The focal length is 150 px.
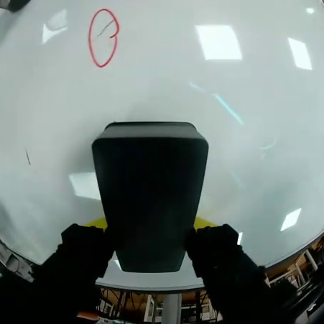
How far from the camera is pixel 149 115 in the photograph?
0.087m

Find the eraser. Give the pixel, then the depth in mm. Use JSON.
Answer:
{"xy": [151, 194], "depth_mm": 70}

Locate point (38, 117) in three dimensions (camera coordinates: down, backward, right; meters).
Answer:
(-0.036, -0.087, -0.098)

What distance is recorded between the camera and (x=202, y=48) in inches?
2.76

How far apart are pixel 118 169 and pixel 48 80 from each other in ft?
0.302

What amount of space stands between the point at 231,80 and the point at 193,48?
1.16 inches

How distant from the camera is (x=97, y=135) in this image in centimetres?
9.2

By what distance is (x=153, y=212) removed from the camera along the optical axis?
0.075 meters

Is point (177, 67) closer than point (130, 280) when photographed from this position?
Yes

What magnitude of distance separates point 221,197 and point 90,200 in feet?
0.340

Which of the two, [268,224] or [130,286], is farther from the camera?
[130,286]

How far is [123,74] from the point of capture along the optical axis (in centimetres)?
7.8

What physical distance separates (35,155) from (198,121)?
0.137 m

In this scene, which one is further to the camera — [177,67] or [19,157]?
[19,157]

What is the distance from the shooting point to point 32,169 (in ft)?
0.345

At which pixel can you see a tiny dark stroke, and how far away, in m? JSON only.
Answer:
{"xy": [27, 156], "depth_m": 0.100}

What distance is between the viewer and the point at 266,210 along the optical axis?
0.112 metres

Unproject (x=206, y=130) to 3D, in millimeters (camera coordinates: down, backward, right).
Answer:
(-19, -89, 28)

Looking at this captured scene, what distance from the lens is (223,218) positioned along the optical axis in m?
0.114
